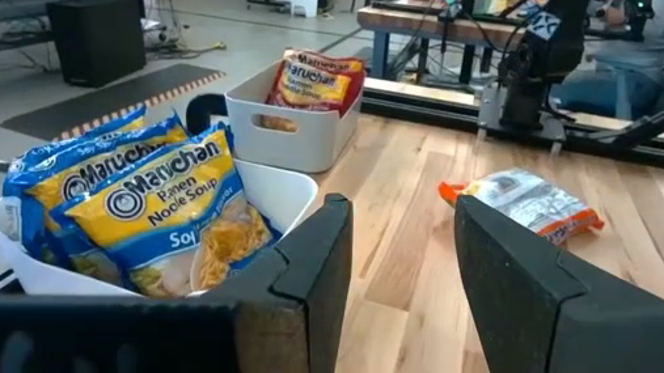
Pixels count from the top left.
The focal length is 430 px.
Q: Does moving the blue Maruchan packet near (75, 169) to the image centre require increasing its x-coordinate?
A: Yes.
Q: For someone looking through this camera's viewfinder, is the blue Maruchan packet near (75, 169) on their right or left?
A: Left.
